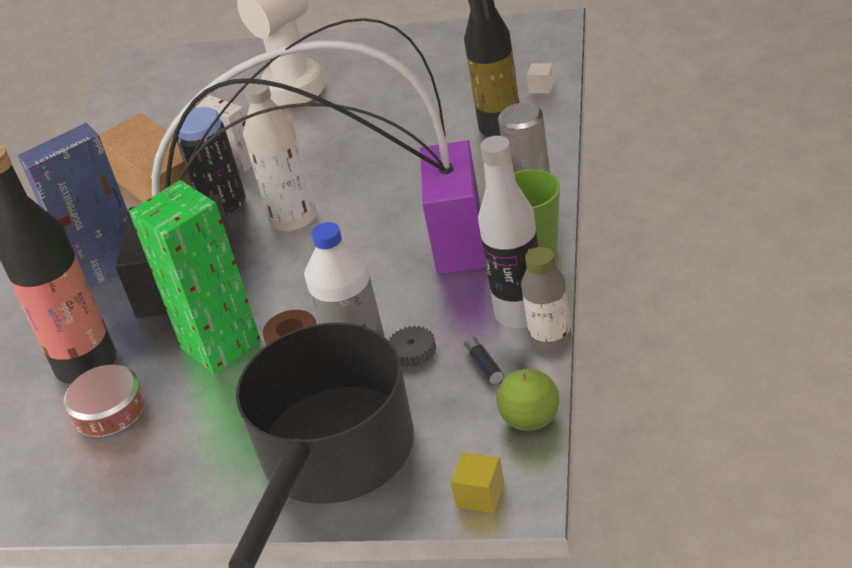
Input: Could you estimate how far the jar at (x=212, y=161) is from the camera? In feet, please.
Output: About 5.6 feet.
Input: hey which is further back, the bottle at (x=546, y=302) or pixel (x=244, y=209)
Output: Pixel (x=244, y=209).
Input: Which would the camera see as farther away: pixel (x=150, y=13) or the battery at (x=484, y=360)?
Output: Pixel (x=150, y=13).
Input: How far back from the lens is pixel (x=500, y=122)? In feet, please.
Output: About 5.2 feet.
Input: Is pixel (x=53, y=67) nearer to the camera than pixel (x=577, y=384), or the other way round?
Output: Pixel (x=577, y=384).
